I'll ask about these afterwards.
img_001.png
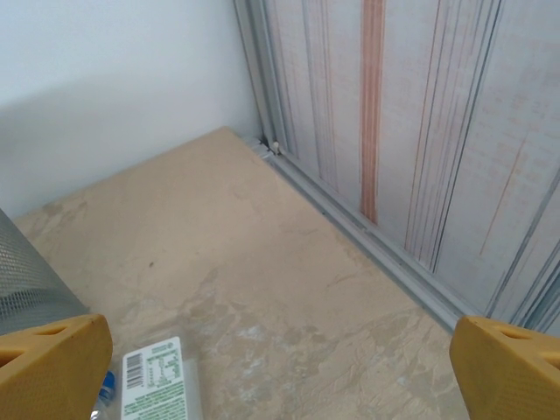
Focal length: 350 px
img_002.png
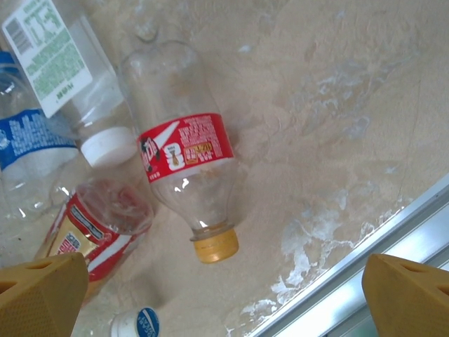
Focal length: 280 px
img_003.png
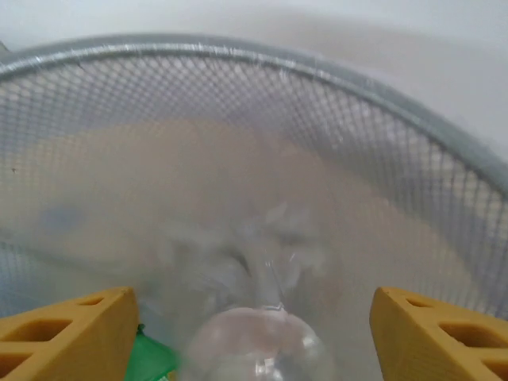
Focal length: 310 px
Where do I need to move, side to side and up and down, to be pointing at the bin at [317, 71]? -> Right: 2.0 centimetres; up: 6.1 centimetres
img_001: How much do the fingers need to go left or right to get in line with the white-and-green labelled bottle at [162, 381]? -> Left: 9.9 centimetres
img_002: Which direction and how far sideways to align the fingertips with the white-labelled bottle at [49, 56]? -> Left: 13.9 centimetres
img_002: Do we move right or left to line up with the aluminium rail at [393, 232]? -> Right
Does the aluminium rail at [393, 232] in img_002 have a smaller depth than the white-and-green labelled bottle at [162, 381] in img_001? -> Yep
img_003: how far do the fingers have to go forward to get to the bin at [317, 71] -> 3.9 centimetres
